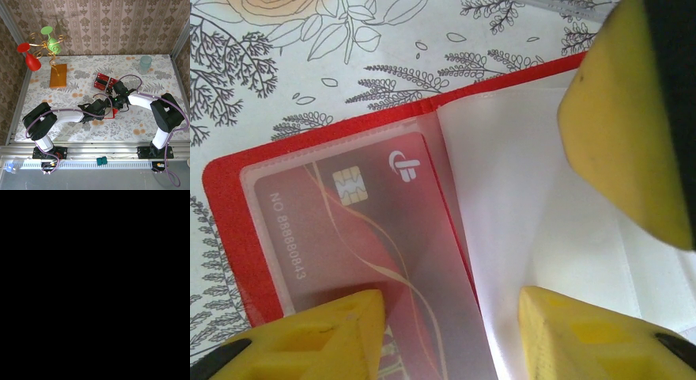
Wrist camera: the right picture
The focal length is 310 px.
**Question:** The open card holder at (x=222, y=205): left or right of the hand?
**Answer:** left

